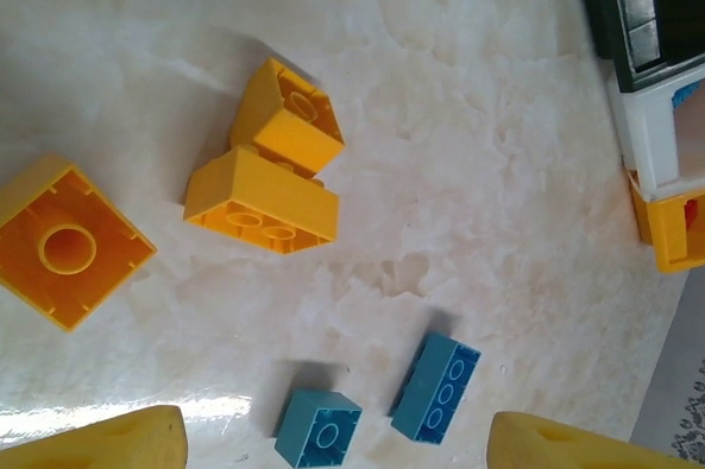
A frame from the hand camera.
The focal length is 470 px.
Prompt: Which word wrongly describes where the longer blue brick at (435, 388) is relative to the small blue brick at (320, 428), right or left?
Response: left

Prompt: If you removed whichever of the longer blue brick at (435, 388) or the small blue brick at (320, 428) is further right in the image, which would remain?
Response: the small blue brick

